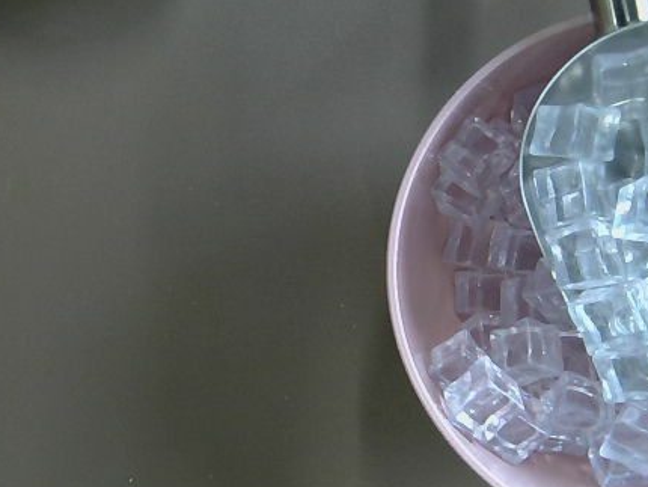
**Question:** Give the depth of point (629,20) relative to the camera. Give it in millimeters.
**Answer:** 254mm

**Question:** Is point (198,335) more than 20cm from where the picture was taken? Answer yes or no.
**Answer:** yes

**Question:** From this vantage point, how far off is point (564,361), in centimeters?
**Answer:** 29.4cm

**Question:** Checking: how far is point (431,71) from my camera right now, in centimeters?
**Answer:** 37.2cm

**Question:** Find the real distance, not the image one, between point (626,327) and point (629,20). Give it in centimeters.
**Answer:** 11.1cm

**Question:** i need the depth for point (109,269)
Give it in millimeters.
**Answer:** 356mm

